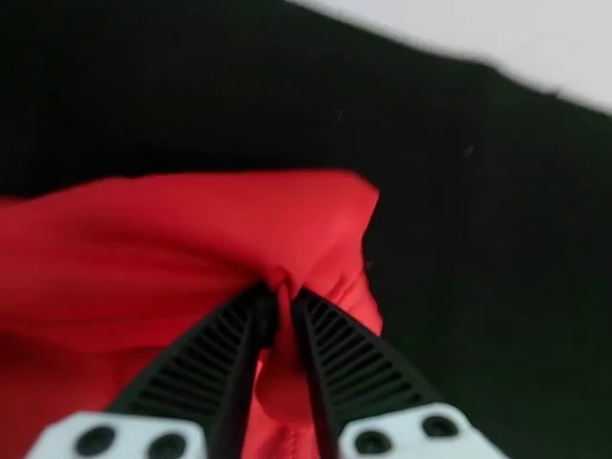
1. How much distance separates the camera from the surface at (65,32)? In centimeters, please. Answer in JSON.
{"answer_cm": 19.7}
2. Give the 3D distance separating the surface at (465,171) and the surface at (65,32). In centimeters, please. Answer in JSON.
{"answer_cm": 20.2}
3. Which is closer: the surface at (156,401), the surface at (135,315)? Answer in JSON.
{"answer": "surface at (156,401)"}
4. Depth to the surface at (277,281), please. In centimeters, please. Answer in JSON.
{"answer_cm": 13.7}
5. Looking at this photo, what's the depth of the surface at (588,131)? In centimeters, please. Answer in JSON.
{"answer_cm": 24.7}
